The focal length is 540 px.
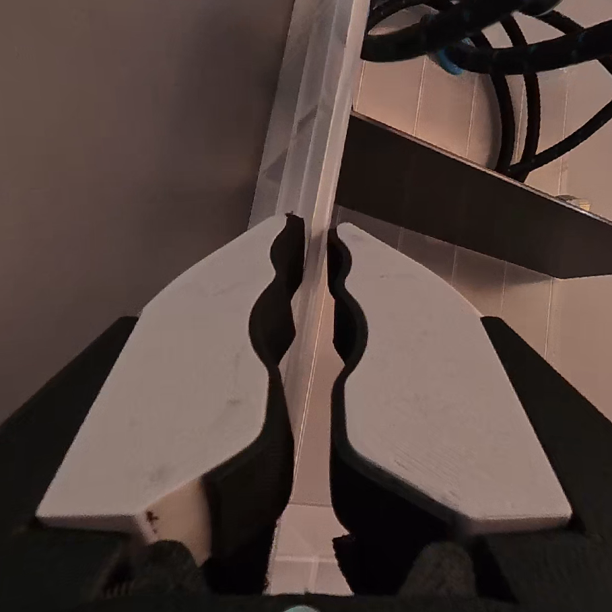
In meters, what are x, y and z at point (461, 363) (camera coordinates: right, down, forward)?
(0.025, 0.008, 0.086)

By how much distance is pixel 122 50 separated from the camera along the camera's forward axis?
0.21 m

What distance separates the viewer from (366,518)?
0.07 meters

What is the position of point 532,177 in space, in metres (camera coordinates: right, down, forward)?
(0.129, -0.075, 0.298)

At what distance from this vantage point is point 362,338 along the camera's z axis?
0.300 ft

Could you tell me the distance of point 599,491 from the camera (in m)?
0.07

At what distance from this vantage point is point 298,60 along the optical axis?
206 millimetres

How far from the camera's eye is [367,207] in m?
0.23

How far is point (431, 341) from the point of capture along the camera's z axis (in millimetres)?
90

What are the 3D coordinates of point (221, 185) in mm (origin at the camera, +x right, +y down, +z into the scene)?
(-35, -53, 227)

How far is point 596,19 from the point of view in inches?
12.51

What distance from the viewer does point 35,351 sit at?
197mm
